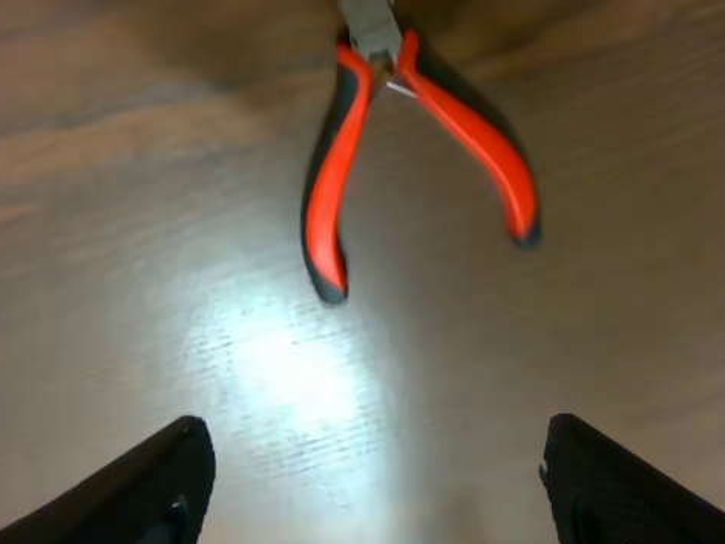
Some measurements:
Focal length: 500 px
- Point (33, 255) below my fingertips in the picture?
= No.
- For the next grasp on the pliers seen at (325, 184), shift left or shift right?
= left
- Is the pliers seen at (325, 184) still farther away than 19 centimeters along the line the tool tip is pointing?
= No.
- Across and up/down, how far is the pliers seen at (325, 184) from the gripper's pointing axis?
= Left 1.4 centimeters, then up 3.2 centimeters.
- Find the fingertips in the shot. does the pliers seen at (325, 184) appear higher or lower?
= Higher.
